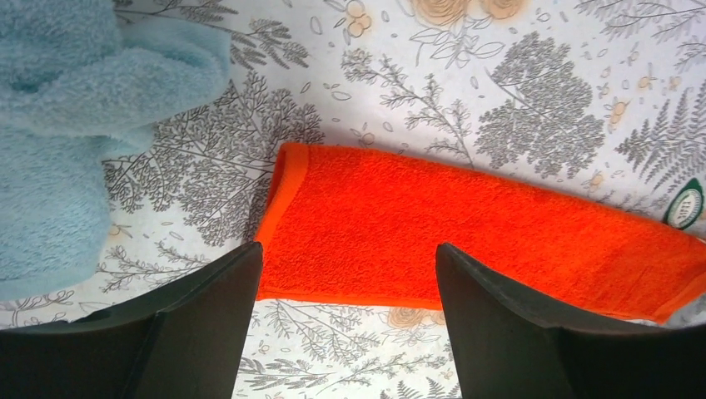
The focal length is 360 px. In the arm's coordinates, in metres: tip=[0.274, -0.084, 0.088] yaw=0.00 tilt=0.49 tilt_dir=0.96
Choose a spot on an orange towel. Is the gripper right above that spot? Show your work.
Orange towel: pixel (369, 205)
Where the gripper would land: (316, 186)
Error right in the image ≈ 0.035 m
Error up in the image ≈ -0.023 m
Image right, in the arm's axes = (cos(yaw), sin(yaw)) = (cos(0.00), sin(0.00)) = (1.000, 0.000)
Image up, in the arm's axes = (-sin(yaw), cos(yaw)) = (0.000, 1.000)
Move = error right × image right + error up × image up = 0.035 × (1.000, 0.000) + (-0.023) × (0.000, 1.000) = (0.035, -0.023) m
Goal = tip + move = (0.274, -0.084) + (0.035, -0.023) = (0.309, -0.107) m
Distance to move = √(0.035² + (-0.023)²) = 0.042 m
Lined up (within 0.02 m)? 0.042 ≥ 0.02, so no
